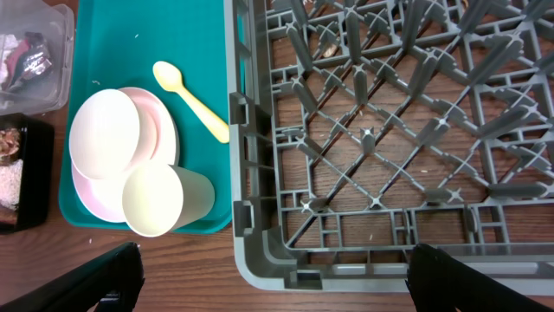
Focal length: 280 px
Question: Dragging the white bowl @ <112, 134> to the right in the image: away from the centre or toward the centre?
Answer: Toward the centre.

Question: In photo terms, if a rope tied to the white bowl @ <112, 134> is pulled rightwards, does the white bowl @ <112, 134> move toward the centre or away from the centre?
Answer: Toward the centre.

Question: If you guide a person sharing the camera's view toward the teal tray @ <177, 26> by clock directions, with 12 straight ahead, is it closer to 3 o'clock or 9 o'clock?
Answer: 9 o'clock.

